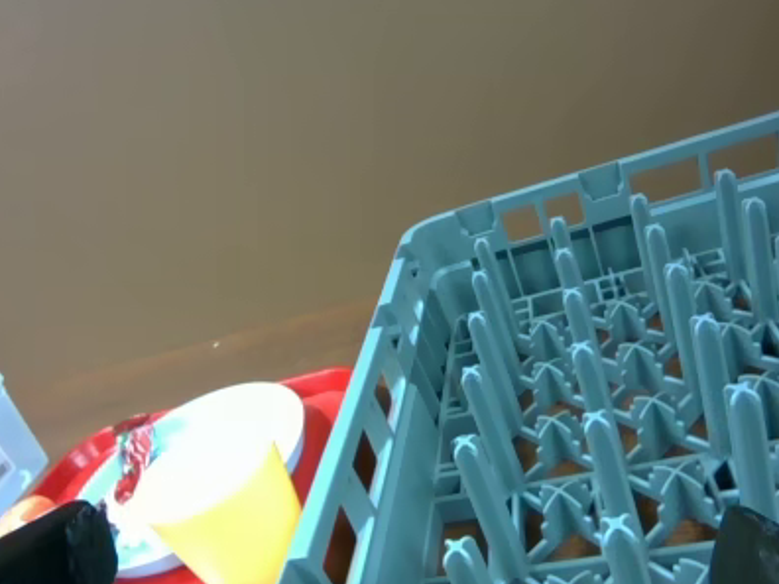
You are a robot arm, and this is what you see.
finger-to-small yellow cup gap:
228 millimeters.
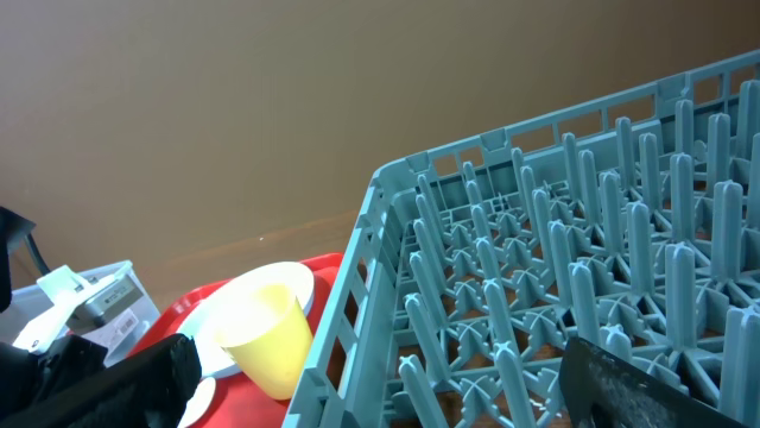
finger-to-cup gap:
286 millimeters.
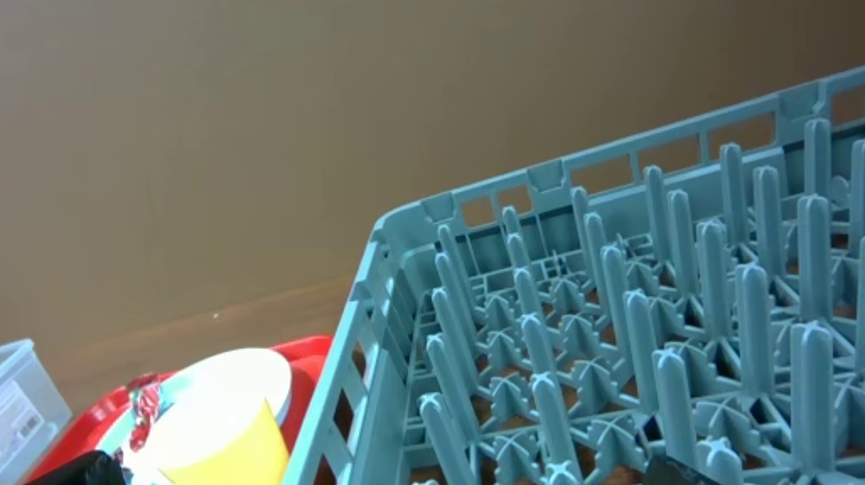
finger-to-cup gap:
230 millimeters.
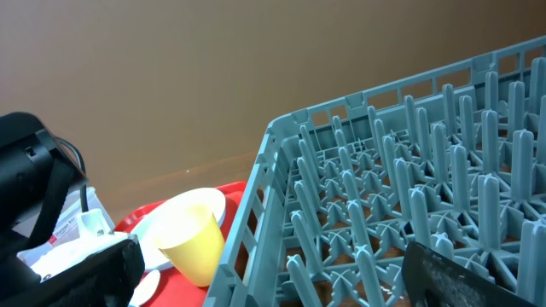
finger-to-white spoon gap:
344 millimeters.
